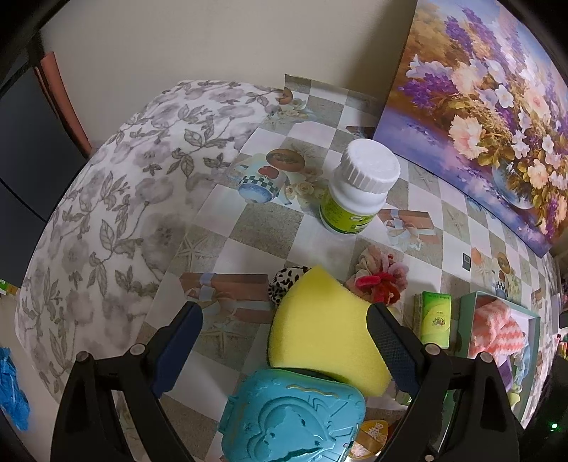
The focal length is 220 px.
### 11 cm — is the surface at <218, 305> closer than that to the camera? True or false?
false

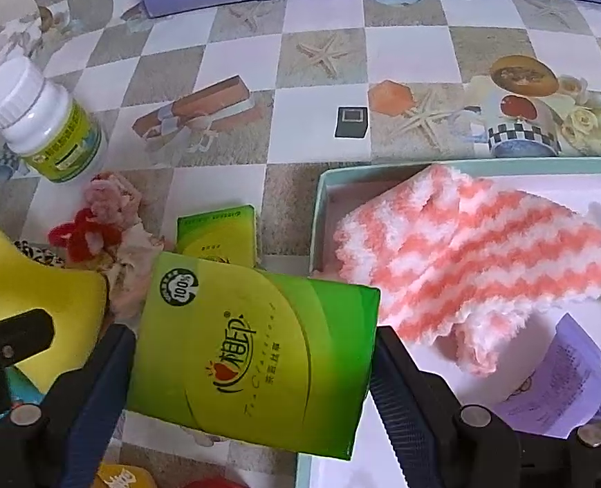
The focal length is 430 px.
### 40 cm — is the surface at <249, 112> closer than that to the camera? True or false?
true

